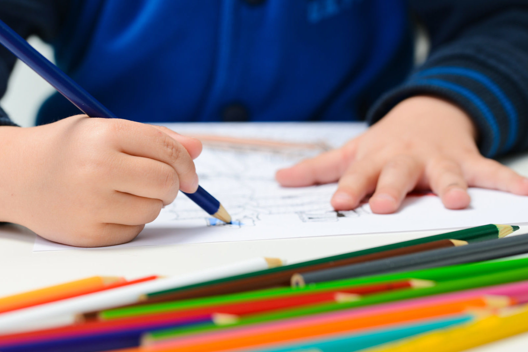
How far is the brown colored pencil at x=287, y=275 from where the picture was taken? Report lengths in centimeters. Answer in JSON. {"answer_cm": 26.3}
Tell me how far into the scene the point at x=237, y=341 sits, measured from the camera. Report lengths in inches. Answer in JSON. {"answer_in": 8.8}
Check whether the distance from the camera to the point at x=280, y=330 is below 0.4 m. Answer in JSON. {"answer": true}
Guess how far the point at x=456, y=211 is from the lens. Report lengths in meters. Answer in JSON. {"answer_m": 0.376}
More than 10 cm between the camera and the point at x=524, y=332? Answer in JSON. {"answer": true}
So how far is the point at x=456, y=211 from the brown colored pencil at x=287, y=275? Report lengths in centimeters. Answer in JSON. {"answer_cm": 14.8}
